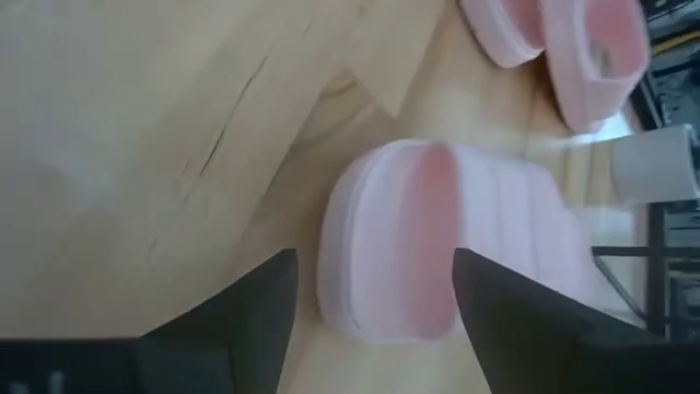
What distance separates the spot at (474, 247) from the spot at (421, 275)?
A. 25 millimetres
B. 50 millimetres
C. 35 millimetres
A
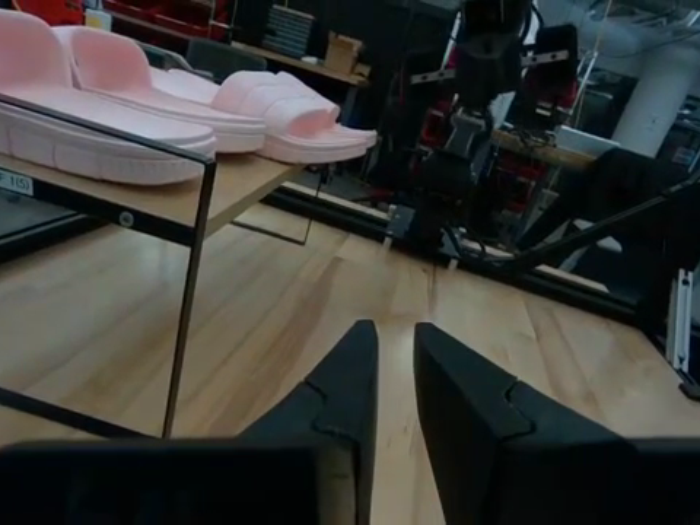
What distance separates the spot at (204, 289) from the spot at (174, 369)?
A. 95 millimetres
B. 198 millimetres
B
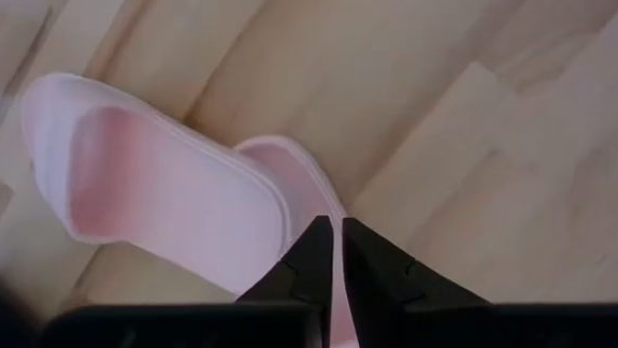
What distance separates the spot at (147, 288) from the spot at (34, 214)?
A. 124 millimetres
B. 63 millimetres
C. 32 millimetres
A
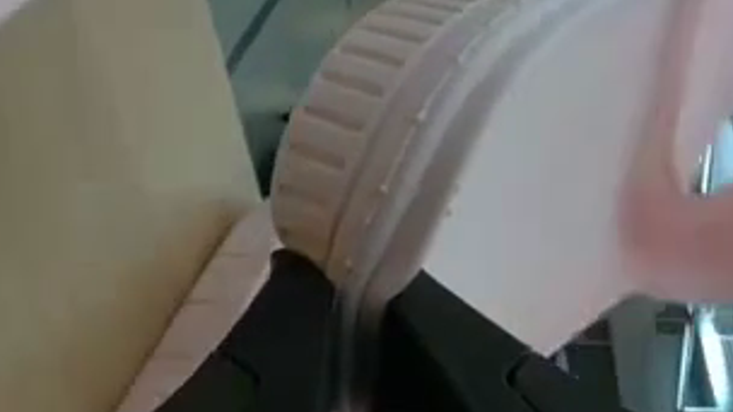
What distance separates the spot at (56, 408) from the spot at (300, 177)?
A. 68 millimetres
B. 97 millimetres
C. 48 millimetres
B
